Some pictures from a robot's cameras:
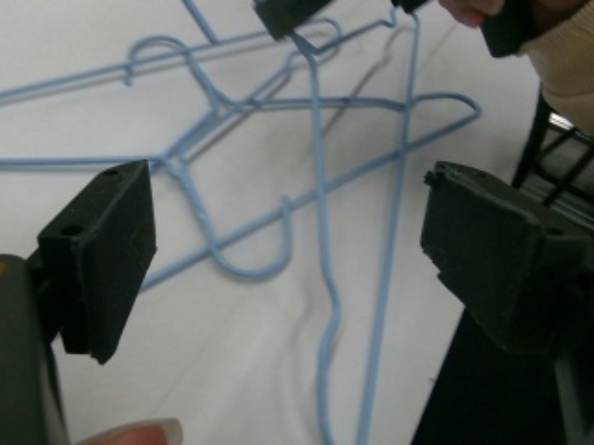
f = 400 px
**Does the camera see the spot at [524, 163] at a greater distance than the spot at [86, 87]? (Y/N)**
Y.

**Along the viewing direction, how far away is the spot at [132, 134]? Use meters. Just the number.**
0.27

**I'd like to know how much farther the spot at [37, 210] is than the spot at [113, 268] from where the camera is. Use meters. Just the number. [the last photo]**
0.14

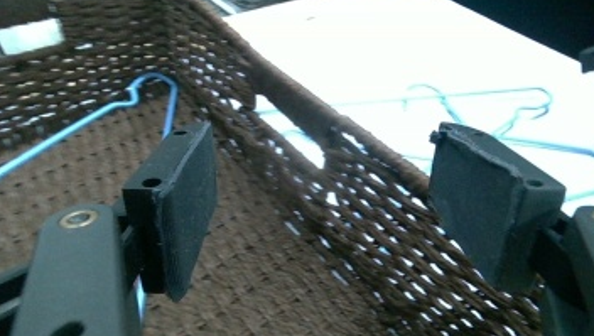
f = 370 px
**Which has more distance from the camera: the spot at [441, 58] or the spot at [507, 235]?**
spot at [441, 58]

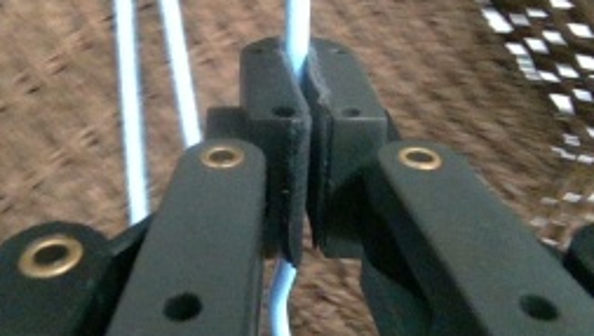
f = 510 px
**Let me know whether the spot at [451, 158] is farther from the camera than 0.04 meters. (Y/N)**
Y.

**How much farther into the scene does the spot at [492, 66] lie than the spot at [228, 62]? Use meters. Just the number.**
0.04

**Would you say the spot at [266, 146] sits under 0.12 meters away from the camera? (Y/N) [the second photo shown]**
N.

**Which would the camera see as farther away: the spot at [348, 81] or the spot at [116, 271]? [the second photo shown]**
spot at [348, 81]

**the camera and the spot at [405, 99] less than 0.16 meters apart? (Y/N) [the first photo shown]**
N.

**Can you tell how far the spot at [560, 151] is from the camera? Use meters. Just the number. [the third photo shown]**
0.23

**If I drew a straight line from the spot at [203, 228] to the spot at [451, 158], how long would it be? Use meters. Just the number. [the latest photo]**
0.04

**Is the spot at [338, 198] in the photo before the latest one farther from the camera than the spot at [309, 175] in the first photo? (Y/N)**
N.

